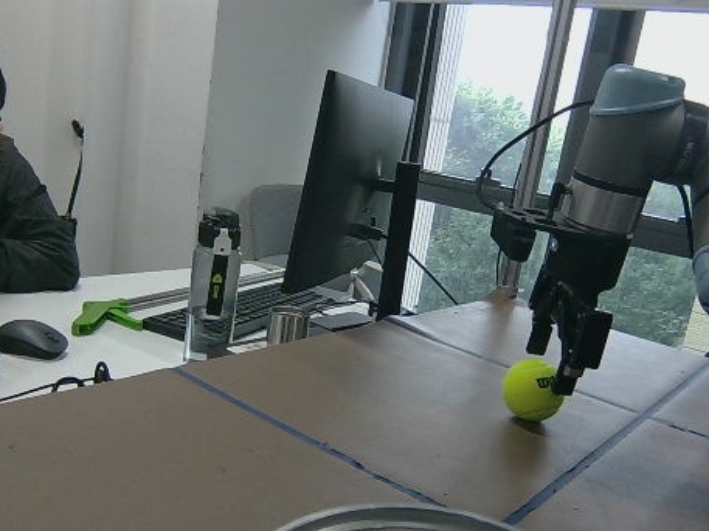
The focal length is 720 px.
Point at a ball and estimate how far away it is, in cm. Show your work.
Pixel: (526, 388)
Edges: (522, 360), (539, 420)
Size in pixels = √((539 − 522)² + (420 − 360)²) = 62 px
True size ≈ 6.7 cm
Distance from the camera = focal length × true size ÷ size in pixels = 720 × 6.7 ÷ 62 = 77.8 cm
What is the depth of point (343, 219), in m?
1.162
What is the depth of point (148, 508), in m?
0.518
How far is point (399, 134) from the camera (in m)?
1.333
